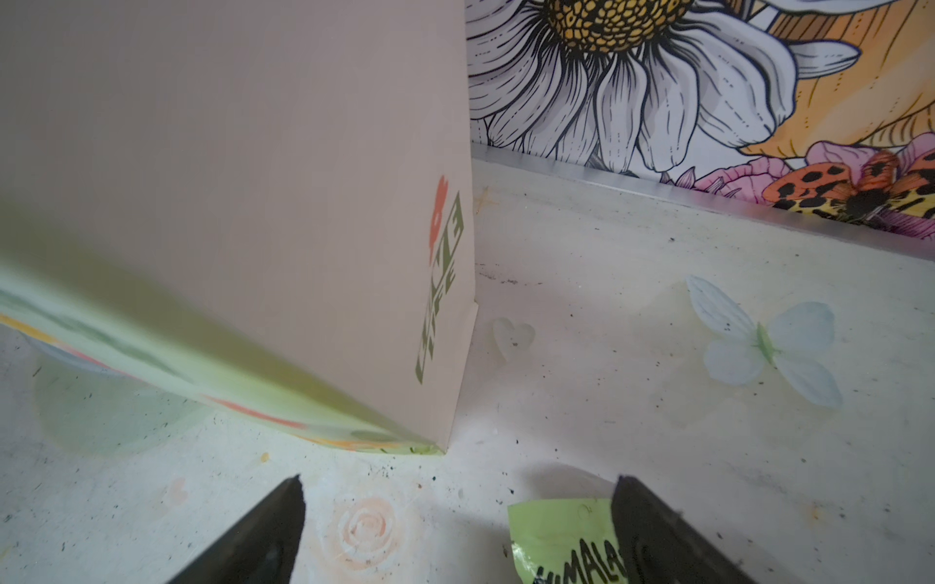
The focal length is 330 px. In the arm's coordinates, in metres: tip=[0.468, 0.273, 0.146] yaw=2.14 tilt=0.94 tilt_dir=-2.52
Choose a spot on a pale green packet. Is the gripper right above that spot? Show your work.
Pale green packet: pixel (566, 548)
Going straight down, the gripper lands at: (469, 492)
Offset right in the image ≈ 0.053 m
Offset up in the image ≈ -0.025 m
Image right, in the arm's axes = (cos(yaw), sin(yaw)) = (cos(2.14), sin(2.14)) = (-0.539, 0.842)
Image up, in the arm's axes = (-sin(yaw), cos(yaw)) = (-0.842, -0.539)
Move = offset right × image right + offset up × image up = 0.053 × (-0.539, 0.842) + (-0.025) × (-0.842, -0.539) = (-0.008, 0.058) m
Goal = tip + move = (0.468, 0.273) + (-0.008, 0.058) = (0.460, 0.331) m
Distance to move = √((-0.008)² + 0.058²) = 0.059 m
Lined up (within 0.02 m)? 0.059 ≥ 0.02, so no
